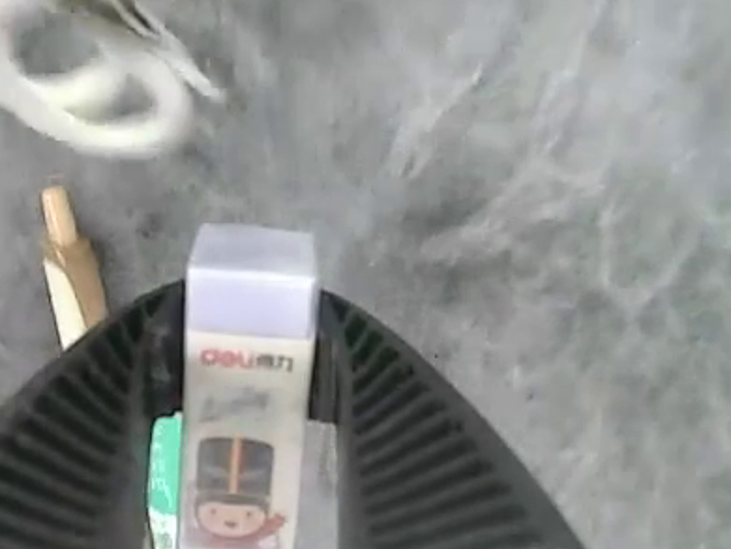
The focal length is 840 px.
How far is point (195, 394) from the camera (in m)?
0.12
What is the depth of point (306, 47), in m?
0.19
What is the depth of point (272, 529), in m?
0.12
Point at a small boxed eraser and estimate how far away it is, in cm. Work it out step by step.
Pixel: (244, 431)
Edge pixels: (184, 424), (304, 436)
Size in the image = √((304 − 184)² + (436 − 424)²) = 121 px
Actual size ≈ 1.7 cm
Depth = focal length × actual size ÷ size in the image = 840 × 1.7 ÷ 121 = 11.8 cm
